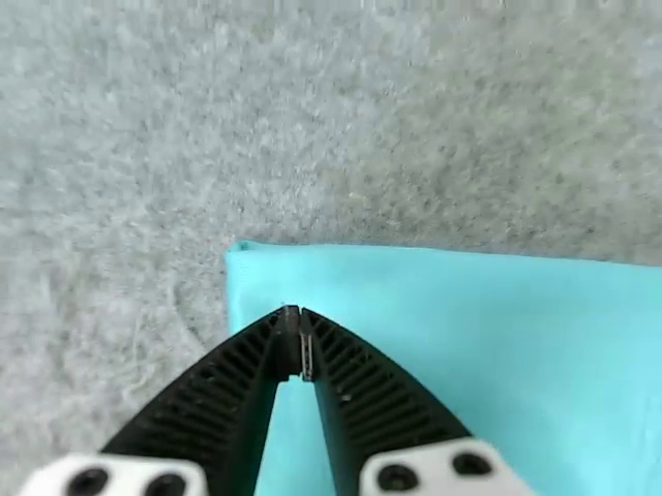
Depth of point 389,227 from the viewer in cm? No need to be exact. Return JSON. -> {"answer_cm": 19}
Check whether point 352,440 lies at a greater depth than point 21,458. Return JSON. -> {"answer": false}
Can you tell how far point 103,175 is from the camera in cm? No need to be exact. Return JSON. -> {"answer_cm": 17}
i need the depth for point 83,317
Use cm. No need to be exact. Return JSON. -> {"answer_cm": 18}
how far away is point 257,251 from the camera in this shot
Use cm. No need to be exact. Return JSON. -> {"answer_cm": 18}
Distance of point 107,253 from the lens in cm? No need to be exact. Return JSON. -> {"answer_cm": 17}
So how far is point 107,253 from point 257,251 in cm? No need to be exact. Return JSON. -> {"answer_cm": 6}
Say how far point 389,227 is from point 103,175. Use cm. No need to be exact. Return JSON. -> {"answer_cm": 11}
